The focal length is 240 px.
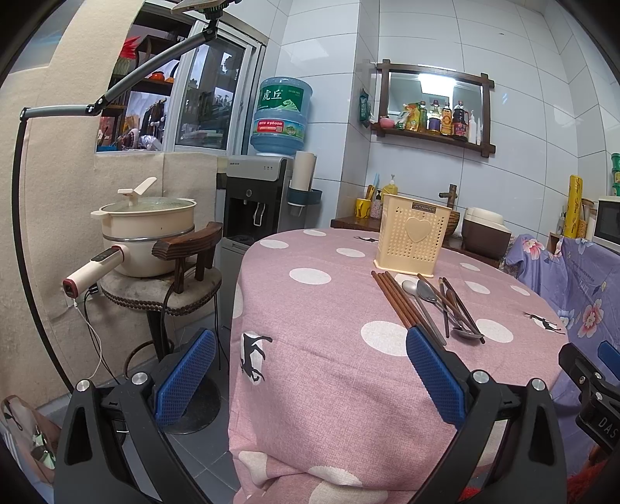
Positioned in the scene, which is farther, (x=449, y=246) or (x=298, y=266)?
(x=449, y=246)

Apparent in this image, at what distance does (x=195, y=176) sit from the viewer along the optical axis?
920mm

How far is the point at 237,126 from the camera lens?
1.059 m

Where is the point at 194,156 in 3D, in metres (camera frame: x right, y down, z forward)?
(-0.508, -0.456, 0.883)

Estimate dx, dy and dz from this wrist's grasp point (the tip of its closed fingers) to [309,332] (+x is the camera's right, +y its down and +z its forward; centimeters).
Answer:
(-0.1, 4.3, 11.7)

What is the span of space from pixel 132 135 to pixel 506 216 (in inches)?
78.85

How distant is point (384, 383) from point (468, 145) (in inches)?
54.16

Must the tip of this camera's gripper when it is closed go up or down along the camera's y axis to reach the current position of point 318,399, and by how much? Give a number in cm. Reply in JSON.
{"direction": "down", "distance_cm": 8.6}

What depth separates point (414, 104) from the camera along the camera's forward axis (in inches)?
42.21

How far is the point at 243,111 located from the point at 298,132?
0.369 m

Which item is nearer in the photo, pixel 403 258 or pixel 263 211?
pixel 403 258

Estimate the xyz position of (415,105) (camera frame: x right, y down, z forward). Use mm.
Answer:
(610, -899, 1069)

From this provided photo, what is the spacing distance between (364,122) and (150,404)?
131.7 cm

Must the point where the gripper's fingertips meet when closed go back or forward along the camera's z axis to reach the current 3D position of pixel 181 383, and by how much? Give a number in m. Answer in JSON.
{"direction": "back", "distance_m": 0.061}

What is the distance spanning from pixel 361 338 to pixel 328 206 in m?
0.968

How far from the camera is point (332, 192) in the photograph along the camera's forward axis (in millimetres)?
1120

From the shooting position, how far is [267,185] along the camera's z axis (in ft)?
3.107

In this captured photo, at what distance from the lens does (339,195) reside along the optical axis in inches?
44.01

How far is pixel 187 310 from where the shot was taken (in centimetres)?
48.5

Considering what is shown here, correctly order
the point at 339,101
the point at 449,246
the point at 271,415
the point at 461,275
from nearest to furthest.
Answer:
the point at 271,415 → the point at 461,275 → the point at 449,246 → the point at 339,101

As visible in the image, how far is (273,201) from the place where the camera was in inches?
37.63

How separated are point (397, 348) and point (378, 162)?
1.351 meters

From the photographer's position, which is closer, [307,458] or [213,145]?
[307,458]

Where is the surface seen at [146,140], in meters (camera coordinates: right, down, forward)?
(-0.727, -0.530, 0.766)

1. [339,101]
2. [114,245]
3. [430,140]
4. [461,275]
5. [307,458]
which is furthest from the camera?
[430,140]

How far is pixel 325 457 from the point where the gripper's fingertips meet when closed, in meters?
0.123

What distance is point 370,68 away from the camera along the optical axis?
106.1 cm
